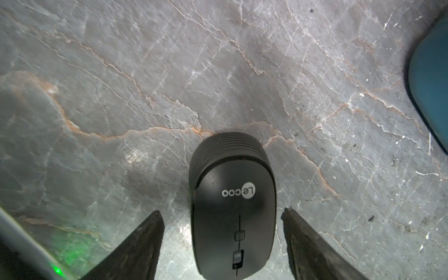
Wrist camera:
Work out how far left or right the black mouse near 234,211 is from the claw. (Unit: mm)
right by 7 millimetres
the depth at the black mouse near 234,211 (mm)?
about 97 millimetres
